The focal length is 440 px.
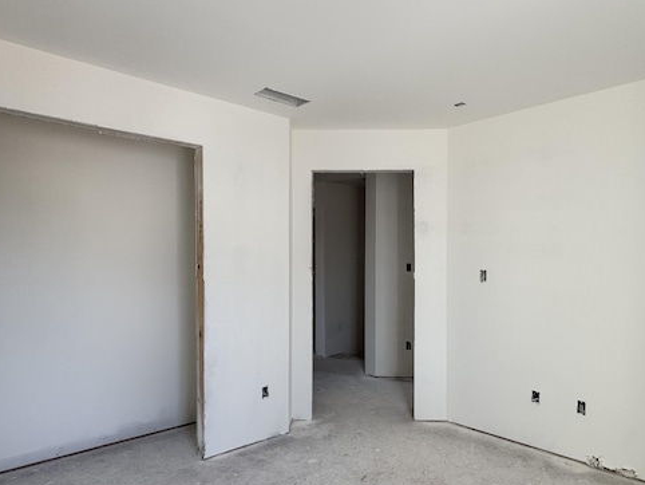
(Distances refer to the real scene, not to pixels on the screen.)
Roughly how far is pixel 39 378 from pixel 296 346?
190 cm

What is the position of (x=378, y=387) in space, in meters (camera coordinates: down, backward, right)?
(1.62, -4.77, 0.62)

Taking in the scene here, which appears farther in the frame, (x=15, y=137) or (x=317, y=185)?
(x=317, y=185)

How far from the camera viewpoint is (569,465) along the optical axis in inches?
112

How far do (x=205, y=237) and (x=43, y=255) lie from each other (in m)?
1.16

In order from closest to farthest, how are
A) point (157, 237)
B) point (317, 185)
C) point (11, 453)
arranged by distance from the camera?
point (11, 453)
point (157, 237)
point (317, 185)

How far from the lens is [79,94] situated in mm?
2668

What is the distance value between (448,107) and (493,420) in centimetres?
249

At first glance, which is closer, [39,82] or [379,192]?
[39,82]

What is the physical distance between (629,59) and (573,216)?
1.04 m

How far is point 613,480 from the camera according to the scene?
104 inches

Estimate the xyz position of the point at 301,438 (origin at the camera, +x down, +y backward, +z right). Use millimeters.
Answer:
(1562, -3430, -160)

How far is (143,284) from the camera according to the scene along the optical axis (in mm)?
3720

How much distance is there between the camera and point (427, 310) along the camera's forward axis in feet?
12.5

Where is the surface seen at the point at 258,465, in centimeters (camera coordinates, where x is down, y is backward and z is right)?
(154, -299, -43)

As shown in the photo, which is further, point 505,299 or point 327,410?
point 327,410

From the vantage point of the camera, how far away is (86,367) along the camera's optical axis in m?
3.39

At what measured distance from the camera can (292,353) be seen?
3867mm

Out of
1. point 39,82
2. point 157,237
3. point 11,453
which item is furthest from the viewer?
point 157,237

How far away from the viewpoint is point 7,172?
3119mm

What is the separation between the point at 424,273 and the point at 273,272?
4.35ft

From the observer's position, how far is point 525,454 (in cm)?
304

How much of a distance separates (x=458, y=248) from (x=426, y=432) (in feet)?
5.12
